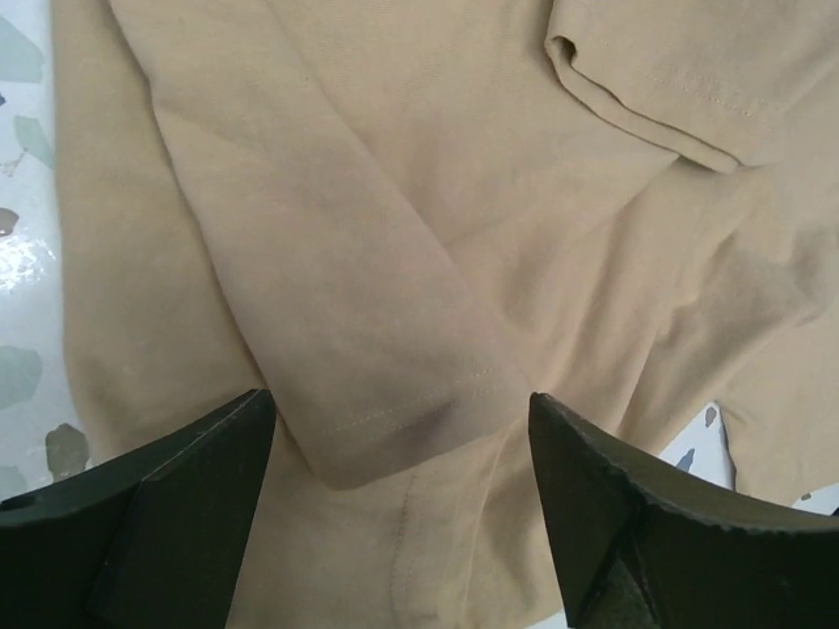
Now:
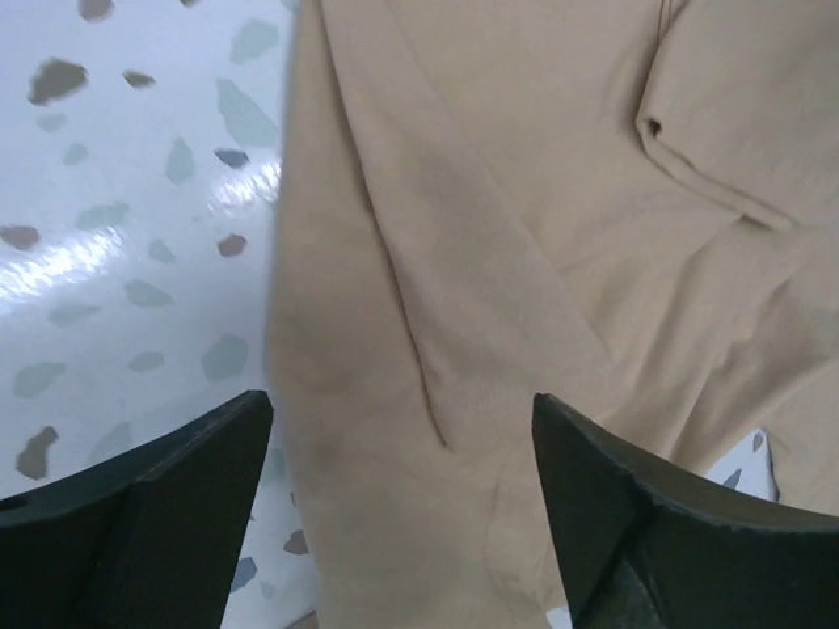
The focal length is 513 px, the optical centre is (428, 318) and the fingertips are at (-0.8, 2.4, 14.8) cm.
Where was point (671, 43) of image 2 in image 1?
out of view
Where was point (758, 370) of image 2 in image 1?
[706, 337]
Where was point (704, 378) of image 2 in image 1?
[646, 351]
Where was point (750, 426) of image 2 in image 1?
[701, 402]
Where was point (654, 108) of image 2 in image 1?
[567, 25]
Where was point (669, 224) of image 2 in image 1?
[594, 170]
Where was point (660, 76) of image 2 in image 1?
out of view
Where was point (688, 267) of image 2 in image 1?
[621, 222]
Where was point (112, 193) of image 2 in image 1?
out of view
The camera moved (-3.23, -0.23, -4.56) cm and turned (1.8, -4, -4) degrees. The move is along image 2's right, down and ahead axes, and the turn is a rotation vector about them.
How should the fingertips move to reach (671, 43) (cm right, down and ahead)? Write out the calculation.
In image 1: out of view, so can't triangulate
Depth: about 23.2 cm
Right of the camera: about 11.2 cm
Down from the camera: about -12.6 cm
Offset = (right, down, depth) - fingertips = (11.2, -12.6, 23.2) - (-0.8, 2.4, 14.8) = (12.0, -15.0, 8.4) cm
Between the fingers? no
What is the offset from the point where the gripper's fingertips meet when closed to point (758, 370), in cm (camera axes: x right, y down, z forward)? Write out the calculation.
In image 1: (706, 337)
Lens distortion: small
Without the rotation = (706, 337) rotated by (-1.8, 4, 4) degrees = (752, 376)
Parallax in x = 752 - 758 = -6 px, too small to triangulate
Depth: about 26.9 cm
Right of the camera: about 17.6 cm
Down from the camera: about 2.7 cm
Offset = (right, down, depth) - fingertips = (17.6, 2.7, 26.9) - (-0.8, 2.4, 14.8) = (18.4, 0.3, 12.1) cm
Between the fingers? no
